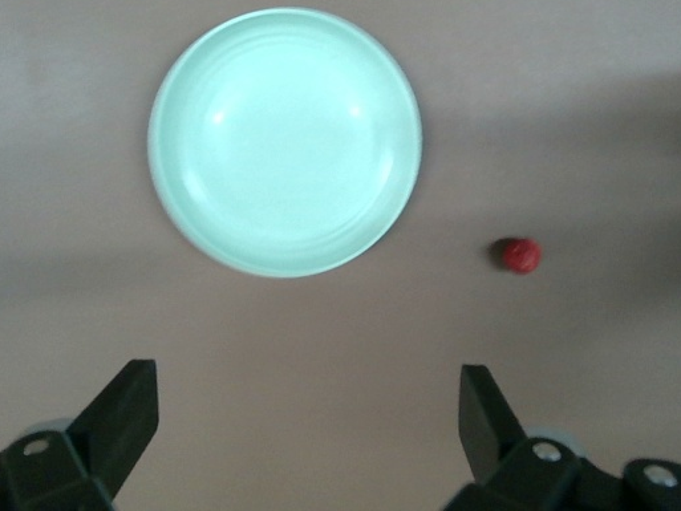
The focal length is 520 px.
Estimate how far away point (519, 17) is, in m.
0.42
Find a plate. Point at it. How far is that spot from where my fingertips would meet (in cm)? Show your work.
Where the fingertips would meet: at (309, 392), depth ≈ 16.4 cm
Plate: at (286, 136), depth ≈ 40.1 cm
Forward = object depth - fingertip depth = 40.1 - 16.4 = 23.7 cm
Right of the fingertips ≈ -3.3 cm
Down from the fingertips ≈ -11.1 cm
Straight-line distance = √(forward² + right² + down²) = √(23.7² + (-3.3)² + (-11.1)²) = 26.4 cm
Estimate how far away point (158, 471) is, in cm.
43.8
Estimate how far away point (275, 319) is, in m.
0.43
